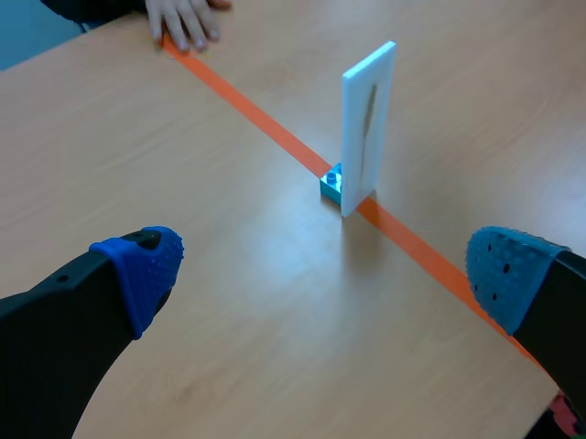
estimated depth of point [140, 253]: 0.090 metres
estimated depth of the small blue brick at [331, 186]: 0.317 metres
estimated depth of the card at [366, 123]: 0.257 metres
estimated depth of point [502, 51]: 0.407 metres
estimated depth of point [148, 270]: 0.094 metres
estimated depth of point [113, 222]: 0.337 metres
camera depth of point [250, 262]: 0.308 metres
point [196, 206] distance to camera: 0.339 metres
